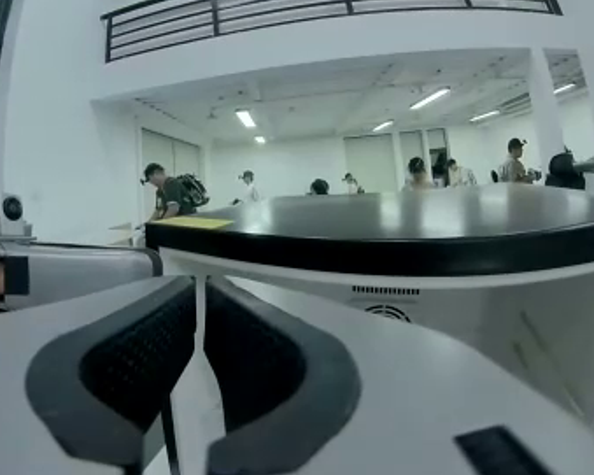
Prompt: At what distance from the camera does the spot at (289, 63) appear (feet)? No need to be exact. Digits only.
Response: 8

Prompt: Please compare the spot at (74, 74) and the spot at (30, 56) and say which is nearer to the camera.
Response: spot at (30, 56)

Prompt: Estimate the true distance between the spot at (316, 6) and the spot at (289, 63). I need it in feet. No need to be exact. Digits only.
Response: 3

